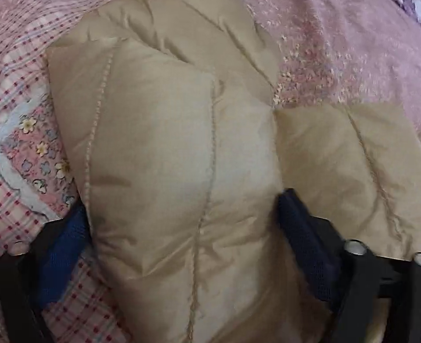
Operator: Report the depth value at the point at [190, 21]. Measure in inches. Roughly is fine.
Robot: 5 inches.
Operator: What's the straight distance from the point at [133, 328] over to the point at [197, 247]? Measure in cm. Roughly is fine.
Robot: 4 centimetres.
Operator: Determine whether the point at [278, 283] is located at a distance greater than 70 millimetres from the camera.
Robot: Yes.
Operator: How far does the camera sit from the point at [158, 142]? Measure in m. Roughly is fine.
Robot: 0.09 metres.
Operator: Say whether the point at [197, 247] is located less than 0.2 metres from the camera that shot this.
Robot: Yes.
